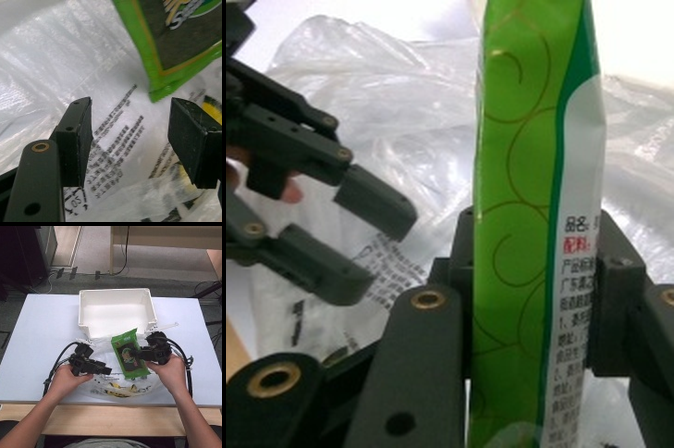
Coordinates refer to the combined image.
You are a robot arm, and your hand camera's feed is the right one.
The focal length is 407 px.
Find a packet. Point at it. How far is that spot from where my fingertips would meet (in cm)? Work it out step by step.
Where the fingertips would meet: at (539, 247), depth ~ 11.2 cm
Packet: at (532, 187), depth ~ 6.9 cm
Forward = object depth - fingertip depth = 6.9 - 11.2 = -4.3 cm
Right of the fingertips ~ -0.4 cm
Down from the fingertips ~ -1.3 cm
Distance = sqrt(forward**2 + right**2 + down**2) = sqrt((-4.3)**2 + (-0.4)**2 + (-1.3)**2) = 4.5 cm
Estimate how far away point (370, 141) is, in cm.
25.7
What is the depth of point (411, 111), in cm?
24.6
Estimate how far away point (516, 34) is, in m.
0.063
